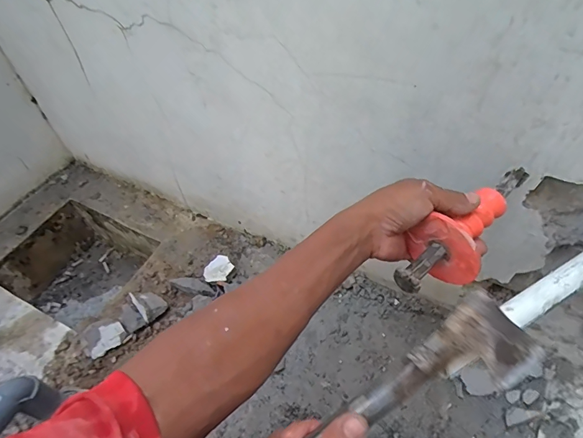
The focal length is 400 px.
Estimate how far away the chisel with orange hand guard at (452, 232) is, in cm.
38.0
